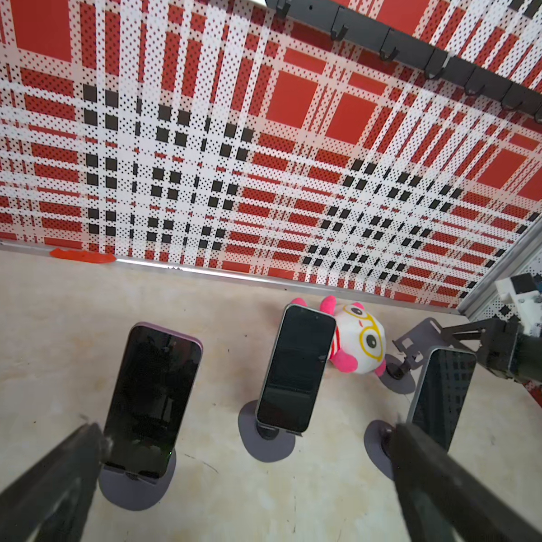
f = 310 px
**Question:** To give the plain phone seen at [306, 330] more sideways clearance from the purple-edged phone seen at [162, 358], which way should the plain phone seen at [306, 330] be slid in the image, left or right?
[A] right
[B] left
**Answer:** [A] right

**Question:** Suppose the left side of the image were blacked out. Would the purple-edged phone seen at [162, 358] be hidden?
[A] yes
[B] no
**Answer:** [A] yes

